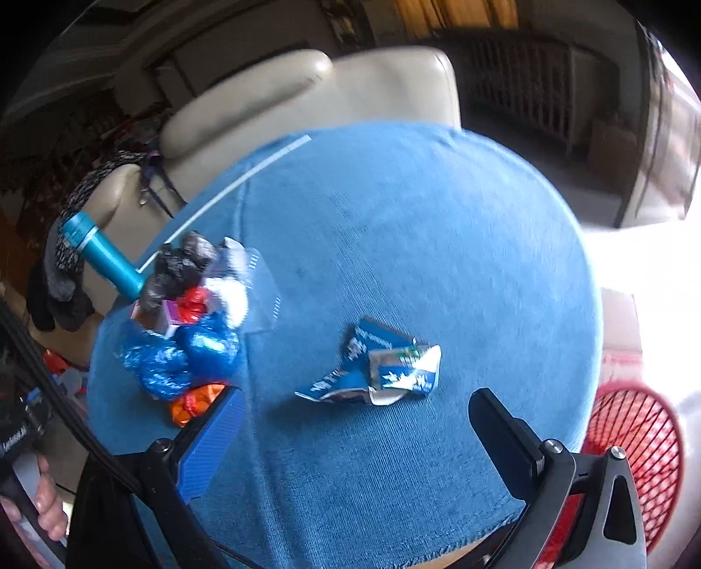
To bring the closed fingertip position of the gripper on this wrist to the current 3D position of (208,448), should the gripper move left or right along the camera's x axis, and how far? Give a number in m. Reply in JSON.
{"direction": "left", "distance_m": 0.049}

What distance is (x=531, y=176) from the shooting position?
26.1 centimetres

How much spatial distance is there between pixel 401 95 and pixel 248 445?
784mm

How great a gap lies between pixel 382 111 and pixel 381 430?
72.7 cm

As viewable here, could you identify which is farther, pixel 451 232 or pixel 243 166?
pixel 243 166

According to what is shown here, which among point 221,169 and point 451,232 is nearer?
point 451,232

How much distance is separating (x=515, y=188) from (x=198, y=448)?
358 mm

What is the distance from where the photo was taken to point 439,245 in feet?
0.77

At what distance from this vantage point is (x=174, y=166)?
548 millimetres

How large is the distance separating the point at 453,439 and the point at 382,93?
74.6cm

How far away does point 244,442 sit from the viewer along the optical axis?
0.584 feet

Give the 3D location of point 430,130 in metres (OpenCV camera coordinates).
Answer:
(0.141, -0.334, 0.410)

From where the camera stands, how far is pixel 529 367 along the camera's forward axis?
0.15 metres

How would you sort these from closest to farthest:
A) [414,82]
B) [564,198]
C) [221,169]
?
1. [414,82]
2. [221,169]
3. [564,198]

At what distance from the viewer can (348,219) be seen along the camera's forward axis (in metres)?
0.30

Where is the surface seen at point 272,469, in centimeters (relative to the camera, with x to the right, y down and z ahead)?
(-5.9, 11.5, 16.1)

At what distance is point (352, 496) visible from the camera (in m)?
0.14

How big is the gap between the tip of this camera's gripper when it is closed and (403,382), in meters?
0.04

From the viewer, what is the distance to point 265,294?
264mm

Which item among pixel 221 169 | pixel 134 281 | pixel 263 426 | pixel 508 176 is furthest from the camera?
pixel 221 169

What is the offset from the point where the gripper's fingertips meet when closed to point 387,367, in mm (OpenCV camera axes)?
(19, -1, 29)

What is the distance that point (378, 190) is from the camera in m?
0.32

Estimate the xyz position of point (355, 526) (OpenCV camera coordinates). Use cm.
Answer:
(0.0, 13.5, 12.6)

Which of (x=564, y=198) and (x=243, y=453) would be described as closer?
(x=243, y=453)

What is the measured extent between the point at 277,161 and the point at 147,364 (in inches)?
19.83

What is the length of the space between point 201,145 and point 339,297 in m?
0.65

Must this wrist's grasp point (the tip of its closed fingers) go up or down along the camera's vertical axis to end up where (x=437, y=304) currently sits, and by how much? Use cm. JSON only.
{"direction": "up", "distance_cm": 3.9}
